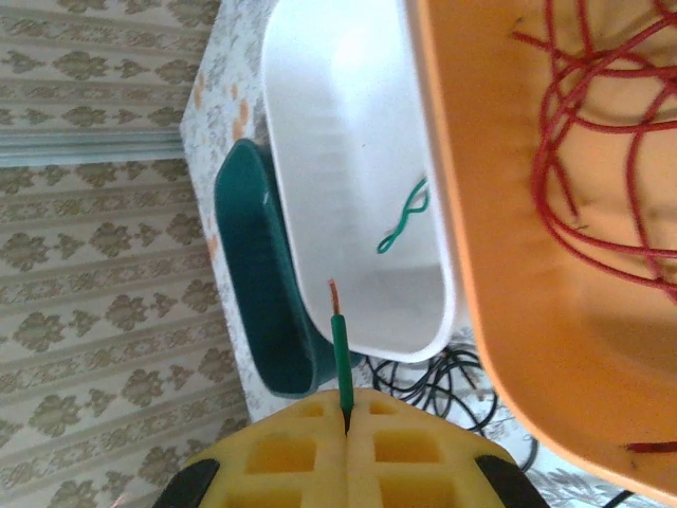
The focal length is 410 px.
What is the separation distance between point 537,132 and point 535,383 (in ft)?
0.395

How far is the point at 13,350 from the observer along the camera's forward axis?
2.190 feet

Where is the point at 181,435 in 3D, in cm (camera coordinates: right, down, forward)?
(-29.7, 33.7, 75.9)

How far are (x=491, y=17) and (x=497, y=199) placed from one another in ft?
0.278

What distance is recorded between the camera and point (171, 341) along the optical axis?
788 mm

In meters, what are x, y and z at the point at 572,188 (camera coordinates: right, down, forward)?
(0.112, -0.031, 0.199)

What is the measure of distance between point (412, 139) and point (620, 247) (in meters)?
0.154

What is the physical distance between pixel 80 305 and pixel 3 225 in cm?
18.3

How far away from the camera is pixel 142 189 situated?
0.823 m

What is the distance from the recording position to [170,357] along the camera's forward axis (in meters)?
0.780

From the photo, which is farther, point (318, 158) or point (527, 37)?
point (318, 158)

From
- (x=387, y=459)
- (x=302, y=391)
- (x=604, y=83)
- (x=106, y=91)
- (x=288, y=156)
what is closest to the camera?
(x=387, y=459)

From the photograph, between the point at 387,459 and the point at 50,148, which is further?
the point at 50,148

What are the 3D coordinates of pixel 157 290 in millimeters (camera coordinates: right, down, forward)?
(-357, 71, 796)

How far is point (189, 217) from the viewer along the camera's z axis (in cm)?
85.8

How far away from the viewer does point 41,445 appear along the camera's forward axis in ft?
2.162

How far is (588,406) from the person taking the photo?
0.175 m

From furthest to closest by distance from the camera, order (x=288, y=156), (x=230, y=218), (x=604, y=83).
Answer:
(x=230, y=218), (x=288, y=156), (x=604, y=83)

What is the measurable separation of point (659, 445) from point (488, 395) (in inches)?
5.03

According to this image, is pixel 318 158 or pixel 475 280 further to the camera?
pixel 318 158

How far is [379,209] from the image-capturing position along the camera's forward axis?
1.078 ft

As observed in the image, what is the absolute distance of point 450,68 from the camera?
0.591 feet

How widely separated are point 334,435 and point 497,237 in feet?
0.476
